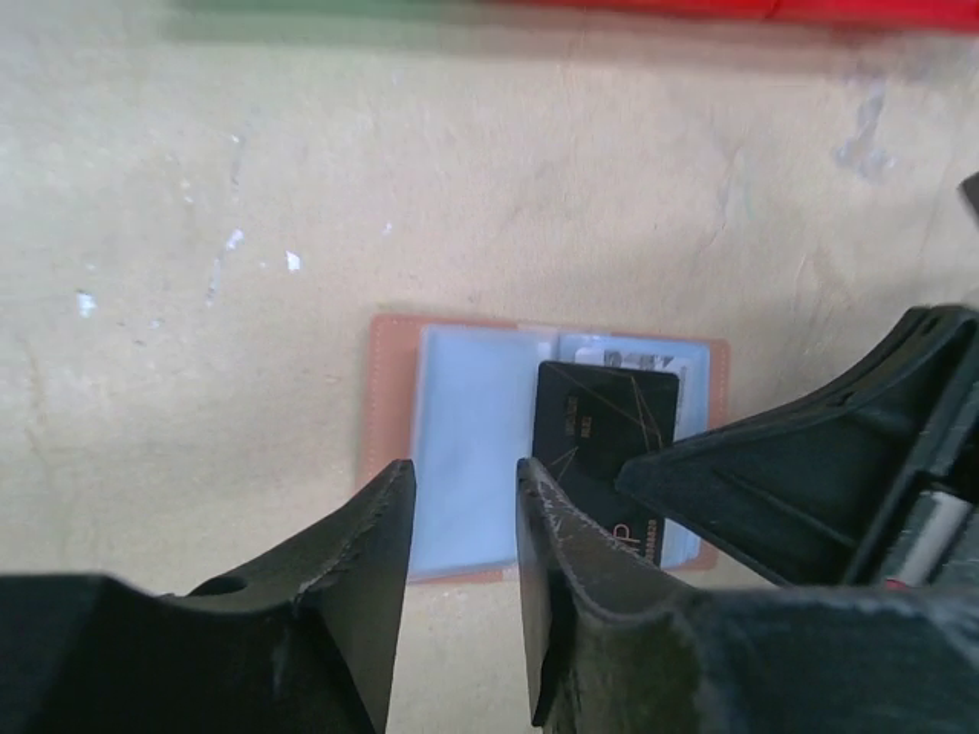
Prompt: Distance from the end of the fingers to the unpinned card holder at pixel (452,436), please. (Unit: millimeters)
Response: Approximately 87 millimeters.

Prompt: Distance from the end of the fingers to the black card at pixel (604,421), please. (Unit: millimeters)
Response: Approximately 102 millimeters.

